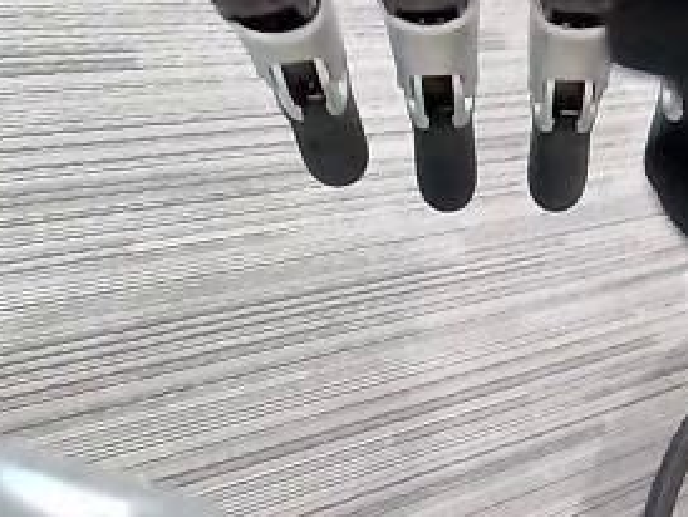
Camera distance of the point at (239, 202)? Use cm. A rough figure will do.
64
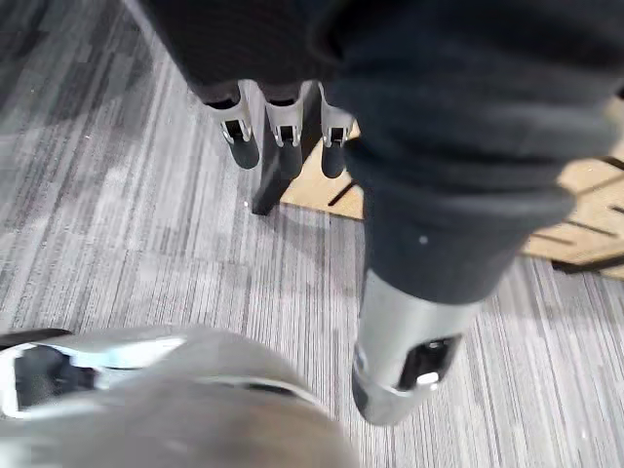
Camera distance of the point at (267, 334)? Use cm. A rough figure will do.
63
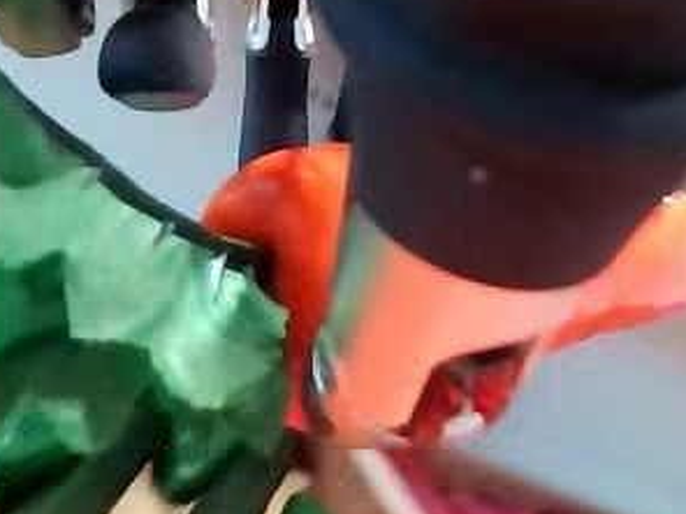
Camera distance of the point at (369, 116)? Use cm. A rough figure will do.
7
